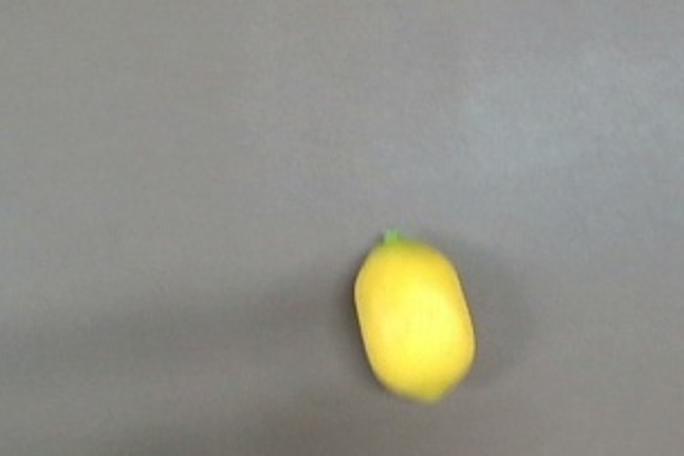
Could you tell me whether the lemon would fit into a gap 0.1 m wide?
Yes
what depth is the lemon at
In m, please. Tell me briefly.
0.436 m from the camera.
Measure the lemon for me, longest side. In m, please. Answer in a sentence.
I make the lemon about 0.092 m.
